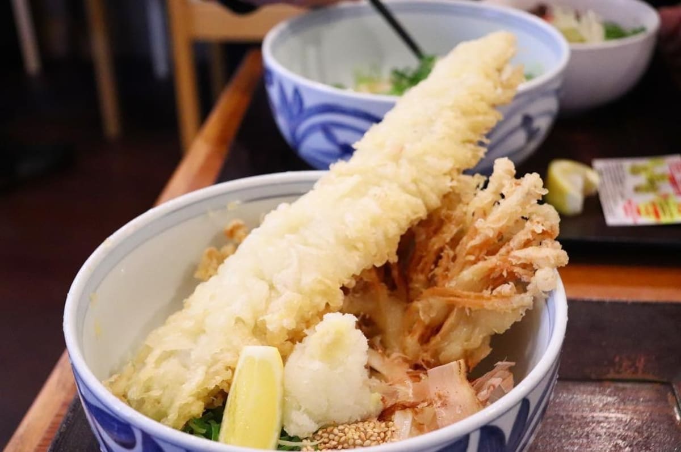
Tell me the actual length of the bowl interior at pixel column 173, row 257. 179 mm.
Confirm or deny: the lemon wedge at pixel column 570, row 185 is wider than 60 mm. No.
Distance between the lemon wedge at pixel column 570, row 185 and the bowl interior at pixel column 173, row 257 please 213 mm.
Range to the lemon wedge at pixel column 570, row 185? 515 mm.
